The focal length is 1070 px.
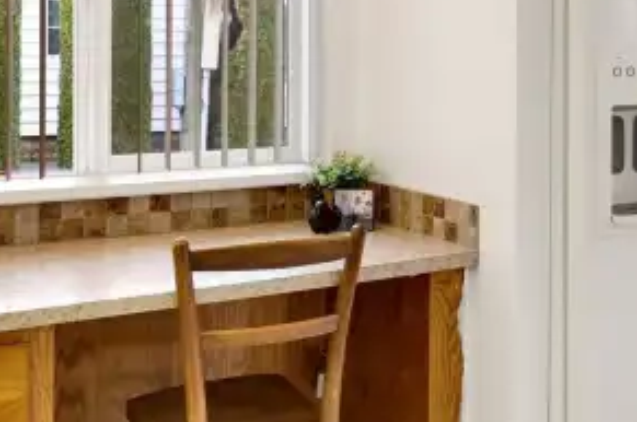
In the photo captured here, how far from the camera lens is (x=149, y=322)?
9.24ft

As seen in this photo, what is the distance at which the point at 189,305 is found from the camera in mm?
2110

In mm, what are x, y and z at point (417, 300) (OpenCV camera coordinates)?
(239, 217, 2591)

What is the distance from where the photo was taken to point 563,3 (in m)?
2.35

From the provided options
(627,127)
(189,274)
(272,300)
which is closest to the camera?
(189,274)

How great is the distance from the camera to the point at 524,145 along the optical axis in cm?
235

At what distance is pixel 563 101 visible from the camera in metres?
2.38

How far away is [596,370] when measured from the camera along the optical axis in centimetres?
238

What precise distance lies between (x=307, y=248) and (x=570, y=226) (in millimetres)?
644

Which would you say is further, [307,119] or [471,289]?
[307,119]

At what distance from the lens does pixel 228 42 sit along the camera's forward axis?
117 inches

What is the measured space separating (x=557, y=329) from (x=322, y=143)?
970mm

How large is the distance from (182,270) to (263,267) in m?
0.15

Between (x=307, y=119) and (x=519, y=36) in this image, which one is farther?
(x=307, y=119)

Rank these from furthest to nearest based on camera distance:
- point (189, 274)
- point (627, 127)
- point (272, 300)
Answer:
point (272, 300) > point (627, 127) > point (189, 274)

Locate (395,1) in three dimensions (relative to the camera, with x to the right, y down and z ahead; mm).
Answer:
(205, -560, 2844)

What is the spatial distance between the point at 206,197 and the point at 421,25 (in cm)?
74

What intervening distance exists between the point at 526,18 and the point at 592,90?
0.22m

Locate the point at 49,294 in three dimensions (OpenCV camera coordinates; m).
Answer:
(-0.52, 0.16, 2.15)

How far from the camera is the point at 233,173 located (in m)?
2.96

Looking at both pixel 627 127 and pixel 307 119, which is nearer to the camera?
pixel 627 127

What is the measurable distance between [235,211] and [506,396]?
94 cm

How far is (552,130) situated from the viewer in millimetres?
2381
